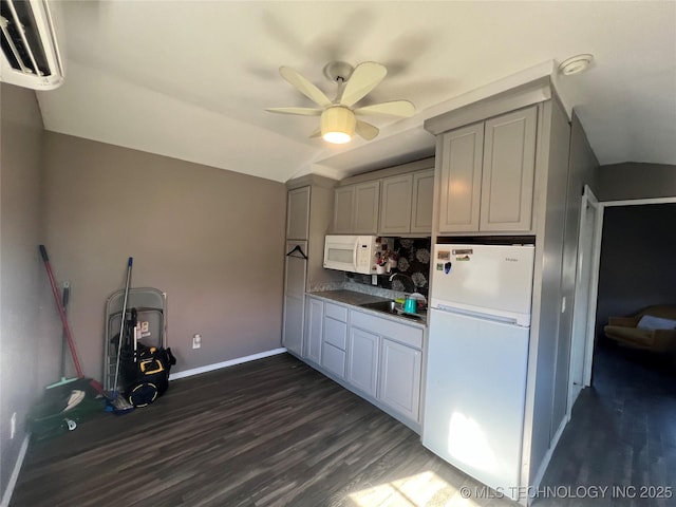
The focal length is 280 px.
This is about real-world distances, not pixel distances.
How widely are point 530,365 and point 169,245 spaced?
10.7 feet

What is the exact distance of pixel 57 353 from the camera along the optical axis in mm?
2350

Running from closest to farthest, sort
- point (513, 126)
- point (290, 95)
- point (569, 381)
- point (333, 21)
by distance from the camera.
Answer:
1. point (333, 21)
2. point (513, 126)
3. point (290, 95)
4. point (569, 381)

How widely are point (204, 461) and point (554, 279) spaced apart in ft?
8.61

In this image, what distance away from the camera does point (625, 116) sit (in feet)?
6.50

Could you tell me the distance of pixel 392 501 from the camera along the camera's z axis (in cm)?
164

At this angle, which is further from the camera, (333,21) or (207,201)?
(207,201)

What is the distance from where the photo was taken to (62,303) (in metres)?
2.33

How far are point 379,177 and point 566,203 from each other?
64.5 inches

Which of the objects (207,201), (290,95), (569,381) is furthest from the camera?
(207,201)

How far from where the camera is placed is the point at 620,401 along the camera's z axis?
279 cm

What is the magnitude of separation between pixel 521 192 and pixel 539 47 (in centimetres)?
73

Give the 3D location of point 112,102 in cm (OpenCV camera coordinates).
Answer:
(-176, -117, 215)

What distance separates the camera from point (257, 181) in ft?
11.4

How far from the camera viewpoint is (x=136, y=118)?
233cm

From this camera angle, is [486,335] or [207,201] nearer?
[486,335]

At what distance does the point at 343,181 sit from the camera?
11.4ft

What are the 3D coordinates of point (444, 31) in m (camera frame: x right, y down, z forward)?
(0.51, -1.07, 1.33)

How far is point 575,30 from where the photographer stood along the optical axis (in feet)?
4.11

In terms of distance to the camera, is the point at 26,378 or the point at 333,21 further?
the point at 26,378

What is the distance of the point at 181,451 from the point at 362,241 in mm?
2285

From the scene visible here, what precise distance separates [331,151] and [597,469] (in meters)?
3.39

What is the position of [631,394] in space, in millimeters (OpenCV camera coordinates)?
(3120, 1501, 2938)
